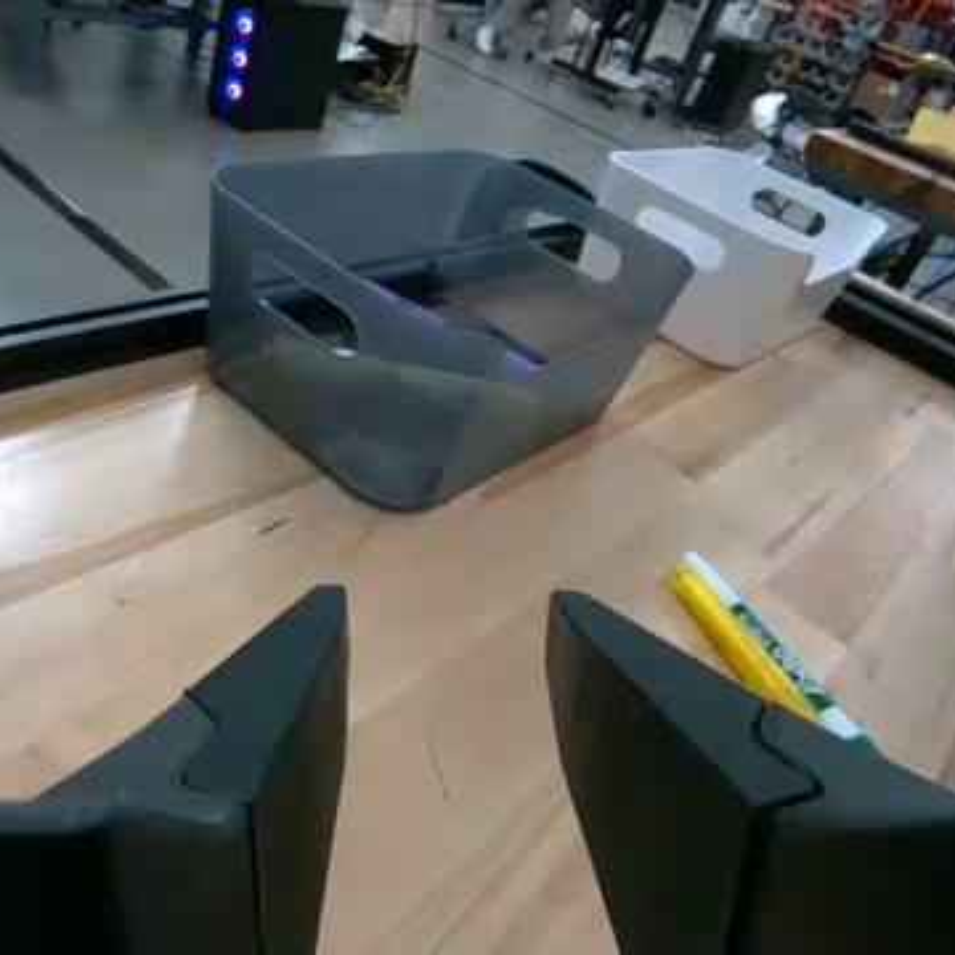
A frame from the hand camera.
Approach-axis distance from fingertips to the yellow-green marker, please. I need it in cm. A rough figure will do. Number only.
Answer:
16
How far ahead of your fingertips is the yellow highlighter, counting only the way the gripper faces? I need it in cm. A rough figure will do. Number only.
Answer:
19
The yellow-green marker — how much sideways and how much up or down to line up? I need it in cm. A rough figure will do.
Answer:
13 right, 11 down
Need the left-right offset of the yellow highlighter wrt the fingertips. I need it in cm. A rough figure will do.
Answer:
11 right
